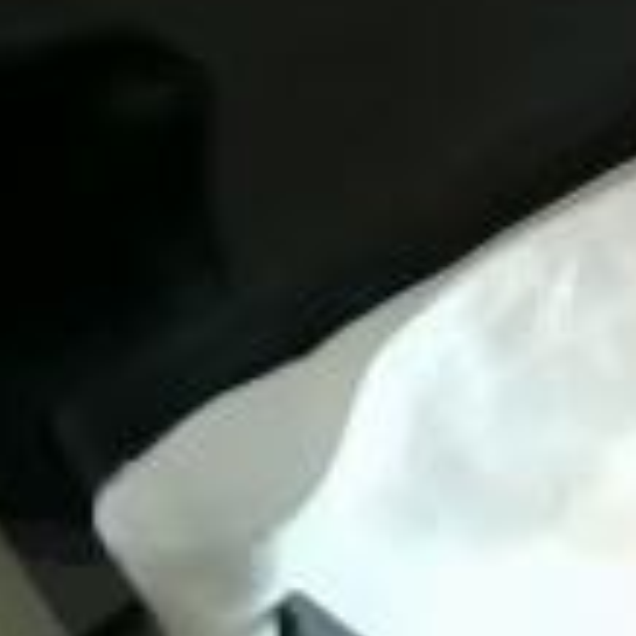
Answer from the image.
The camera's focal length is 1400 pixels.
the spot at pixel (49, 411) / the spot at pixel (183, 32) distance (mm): 45
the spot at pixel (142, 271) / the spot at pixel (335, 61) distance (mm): 30
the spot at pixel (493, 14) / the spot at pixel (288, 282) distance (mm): 37
